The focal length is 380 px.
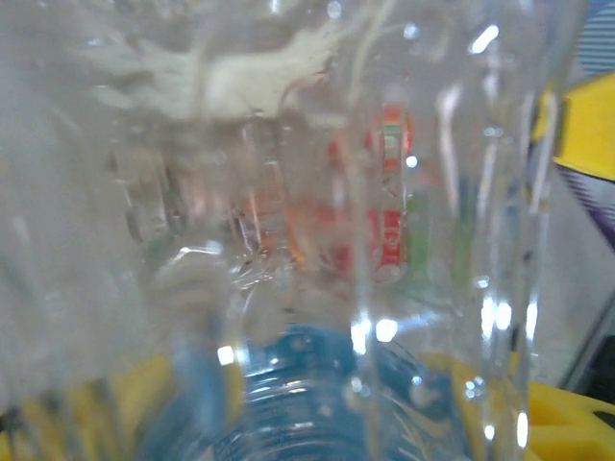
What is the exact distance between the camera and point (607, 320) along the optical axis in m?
0.503

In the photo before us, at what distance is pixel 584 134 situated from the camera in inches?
7.99

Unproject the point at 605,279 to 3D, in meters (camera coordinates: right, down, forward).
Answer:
(0.436, 0.068, 0.535)

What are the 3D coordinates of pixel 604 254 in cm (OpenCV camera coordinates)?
(45.3, 3.3, 55.8)

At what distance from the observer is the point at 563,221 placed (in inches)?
21.26

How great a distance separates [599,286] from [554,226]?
10.3cm

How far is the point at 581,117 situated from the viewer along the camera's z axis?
201 millimetres

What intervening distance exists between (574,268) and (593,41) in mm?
323

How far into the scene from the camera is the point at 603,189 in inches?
24.01

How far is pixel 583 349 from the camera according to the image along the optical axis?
46.3cm

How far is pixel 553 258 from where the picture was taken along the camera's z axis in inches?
19.54

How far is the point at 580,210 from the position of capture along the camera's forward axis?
1.872ft

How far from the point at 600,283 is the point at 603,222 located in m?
0.161

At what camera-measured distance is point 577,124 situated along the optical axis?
20.2 cm

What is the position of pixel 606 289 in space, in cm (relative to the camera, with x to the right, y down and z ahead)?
(43.0, 8.2, 52.7)
